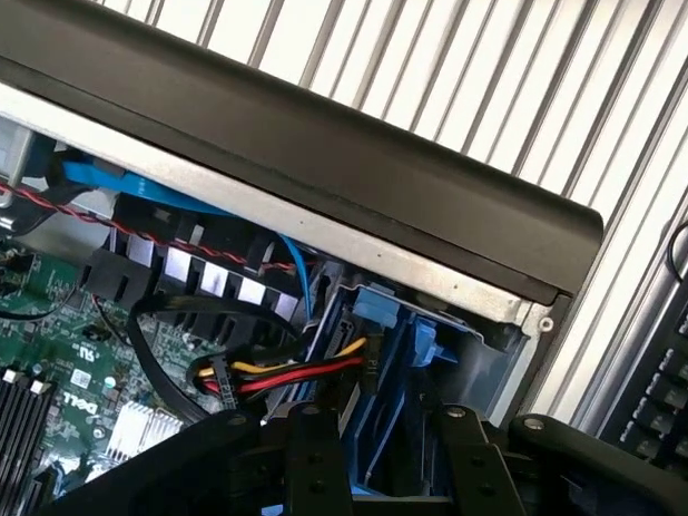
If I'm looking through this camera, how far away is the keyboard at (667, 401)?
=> 11.2 in or so.
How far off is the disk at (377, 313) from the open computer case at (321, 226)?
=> About 1.5 in.
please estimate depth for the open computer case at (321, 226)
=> It's roughly 5.8 in from the lens.
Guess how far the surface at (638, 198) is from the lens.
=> Roughly 12.2 in.
